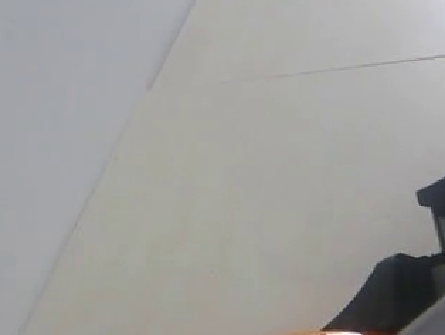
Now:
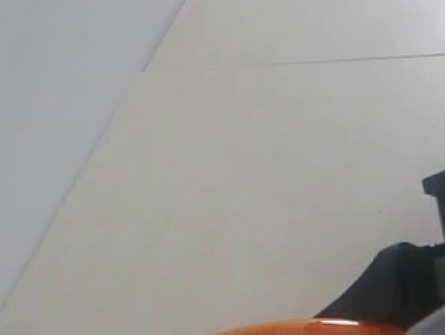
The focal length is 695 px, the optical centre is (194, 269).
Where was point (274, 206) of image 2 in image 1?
[285, 214]
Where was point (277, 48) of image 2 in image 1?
[281, 60]
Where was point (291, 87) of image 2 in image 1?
[296, 97]
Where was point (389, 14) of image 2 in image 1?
[389, 20]
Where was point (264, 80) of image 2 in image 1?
[270, 91]
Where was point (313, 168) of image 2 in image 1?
[322, 174]
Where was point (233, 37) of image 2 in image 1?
[237, 52]
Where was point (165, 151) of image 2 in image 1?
[176, 166]
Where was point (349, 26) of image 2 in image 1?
[350, 34]
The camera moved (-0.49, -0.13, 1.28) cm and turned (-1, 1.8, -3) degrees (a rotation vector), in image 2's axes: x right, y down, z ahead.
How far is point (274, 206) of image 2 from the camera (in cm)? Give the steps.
In image 1: (285, 214)
Lens distortion: small
With the camera's turn undone = (285, 214) rotated by (1, -1.8, 3) degrees = (266, 206)
Shift in x = 266 - 274 = -8 px, too small to triangulate
Depth by eye ~ 50.0 cm
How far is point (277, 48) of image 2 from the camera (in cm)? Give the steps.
In image 1: (281, 60)
Lens distortion: small
With the camera's turn undone = (281, 60) rotated by (1, -1.8, 3) degrees = (270, 52)
Shift in x = 270 - 277 = -7 px, too small to triangulate
Depth by eye ~ 61.0 cm
